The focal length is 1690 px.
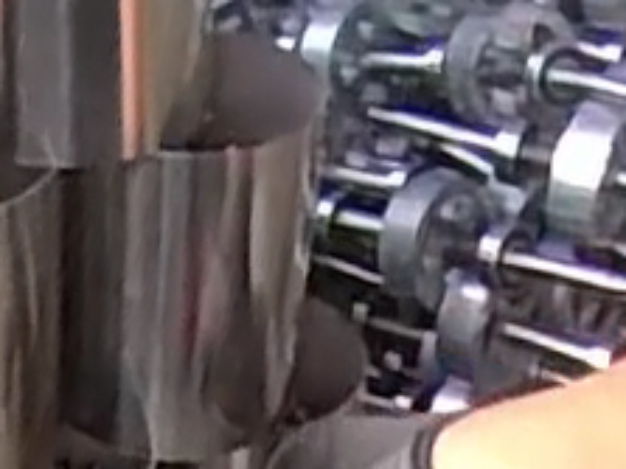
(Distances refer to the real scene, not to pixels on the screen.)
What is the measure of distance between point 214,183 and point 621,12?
0.427 meters

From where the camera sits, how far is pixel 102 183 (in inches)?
27.11

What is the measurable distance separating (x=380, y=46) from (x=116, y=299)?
37.9cm

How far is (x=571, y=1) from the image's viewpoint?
1.096 meters

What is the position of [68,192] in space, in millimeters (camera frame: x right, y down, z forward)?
(-100, -17, 692)

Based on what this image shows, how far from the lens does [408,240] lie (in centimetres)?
96.7

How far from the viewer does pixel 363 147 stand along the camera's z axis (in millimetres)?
1070

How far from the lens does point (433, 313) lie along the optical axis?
986 millimetres

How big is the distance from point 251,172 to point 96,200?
0.229 ft

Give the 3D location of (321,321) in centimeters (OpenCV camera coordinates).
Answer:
(0.4, 4.5, 88.7)

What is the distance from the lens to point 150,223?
2.328ft

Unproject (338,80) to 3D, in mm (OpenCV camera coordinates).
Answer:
(15, -96, 1053)

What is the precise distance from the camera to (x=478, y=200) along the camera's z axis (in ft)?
3.163

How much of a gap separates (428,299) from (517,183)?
0.271ft

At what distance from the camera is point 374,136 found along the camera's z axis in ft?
3.491

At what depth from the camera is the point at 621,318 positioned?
1.028 m
